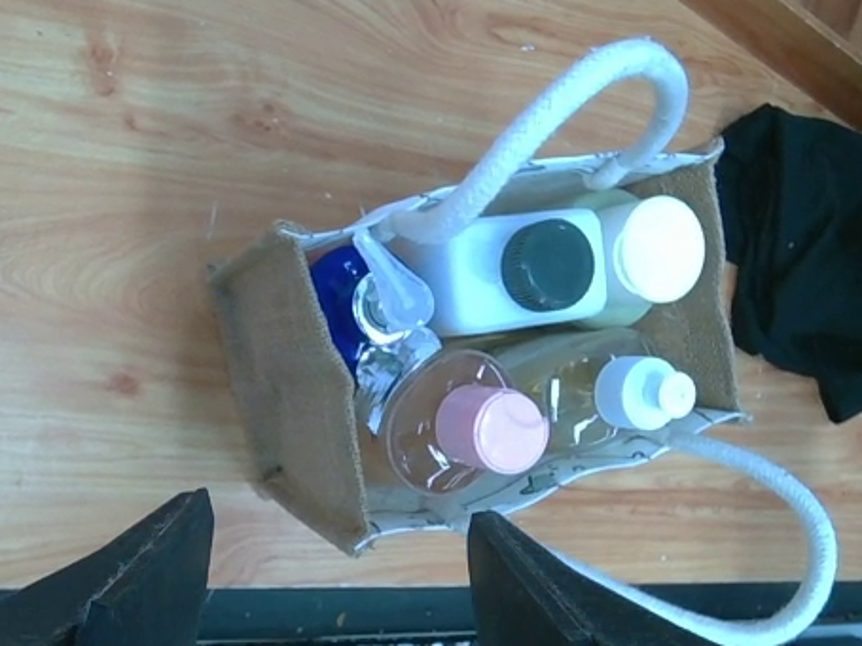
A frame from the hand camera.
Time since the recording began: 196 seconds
Query: Please report the distance between the lens and the thing near 658,249. (in centimetres)
Result: 32.7 cm.
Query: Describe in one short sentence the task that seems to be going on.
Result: The gripper seems to be packing bottles into a bag or taking them out.
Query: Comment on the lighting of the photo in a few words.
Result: Bright, with some overexposed highlights
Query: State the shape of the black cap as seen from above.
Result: Round
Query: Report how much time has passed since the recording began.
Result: 196 seconds
Query: How wide is the black cap near 529,271, so I know how far to open the claw (centimetres)?
Result: 3.7 cm.
